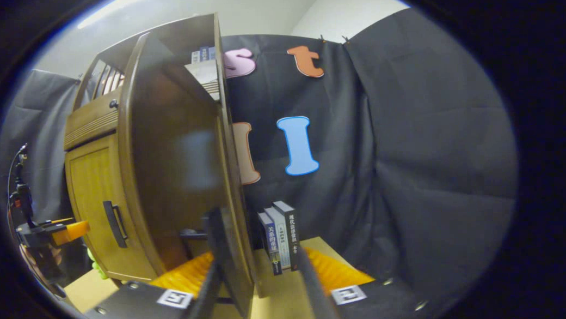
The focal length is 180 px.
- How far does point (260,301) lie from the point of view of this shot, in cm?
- About 34.5 centimeters
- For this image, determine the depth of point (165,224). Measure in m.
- About 0.098 meters
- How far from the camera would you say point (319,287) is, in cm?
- About 7.2 centimeters
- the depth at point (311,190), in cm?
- About 82.5 centimeters
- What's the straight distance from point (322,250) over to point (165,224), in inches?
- About 28.2 inches
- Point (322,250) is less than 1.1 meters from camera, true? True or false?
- True
